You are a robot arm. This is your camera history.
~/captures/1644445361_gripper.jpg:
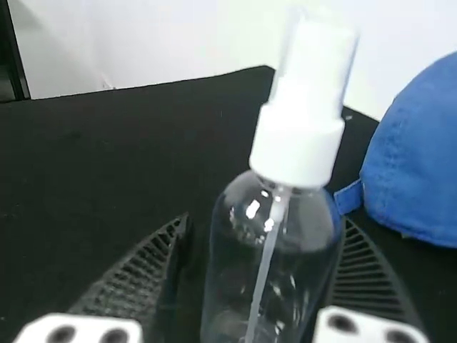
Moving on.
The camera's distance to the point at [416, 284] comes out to 7.3 inches.
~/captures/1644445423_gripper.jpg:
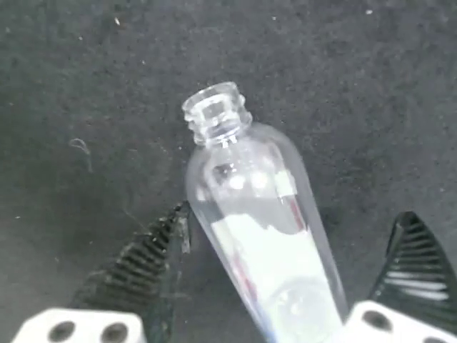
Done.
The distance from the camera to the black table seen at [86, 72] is 4.5 inches.
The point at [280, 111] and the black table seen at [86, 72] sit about 2.9 inches from each other.
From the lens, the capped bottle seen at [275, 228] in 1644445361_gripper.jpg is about 3.9 inches away.
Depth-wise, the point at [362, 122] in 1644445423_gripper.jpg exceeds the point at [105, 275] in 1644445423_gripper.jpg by 1.6 inches.
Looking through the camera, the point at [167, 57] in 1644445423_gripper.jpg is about 4.5 inches away.
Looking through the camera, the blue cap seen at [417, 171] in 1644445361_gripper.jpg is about 7.7 inches away.
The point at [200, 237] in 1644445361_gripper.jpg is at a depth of 8.0 inches.
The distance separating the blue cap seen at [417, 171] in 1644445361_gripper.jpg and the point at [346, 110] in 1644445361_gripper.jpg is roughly 8.5 inches.
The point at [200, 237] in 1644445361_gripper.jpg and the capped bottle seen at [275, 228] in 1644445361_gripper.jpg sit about 4.4 inches from each other.
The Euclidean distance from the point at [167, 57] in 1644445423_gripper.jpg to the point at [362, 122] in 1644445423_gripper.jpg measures 3.2 inches.
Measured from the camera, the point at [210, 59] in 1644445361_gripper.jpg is 24.9 inches away.
